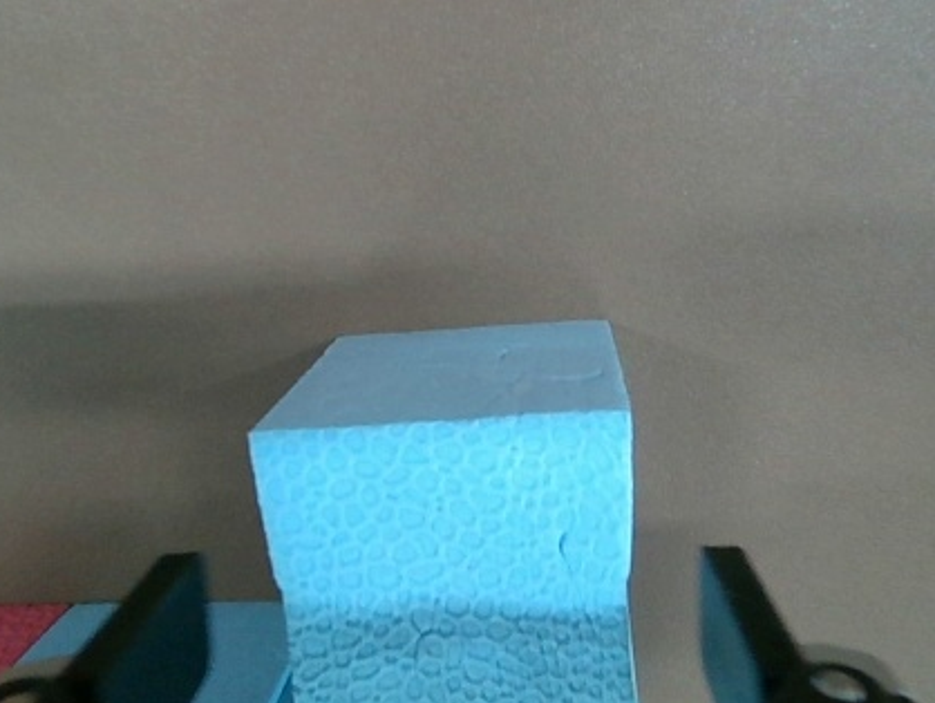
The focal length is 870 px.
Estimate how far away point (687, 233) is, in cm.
18.6
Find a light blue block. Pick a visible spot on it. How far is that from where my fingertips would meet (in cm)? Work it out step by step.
Where the fingertips would meet: pixel (454, 567), depth ≈ 16.4 cm
Light blue block: pixel (448, 507), depth ≈ 12.7 cm
Forward = object depth - fingertip depth = 12.7 - 16.4 = -3.7 cm
Right of the fingertips ≈ 0.2 cm
Down from the fingertips ≈ -2.2 cm
Total distance = sqrt(forward^2 + right^2 + down^2) = sqrt((-3.7)^2 + 0.2^2 + (-2.2)^2) = 4.3 cm
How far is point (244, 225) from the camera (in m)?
0.189
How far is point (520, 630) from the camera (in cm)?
13.0
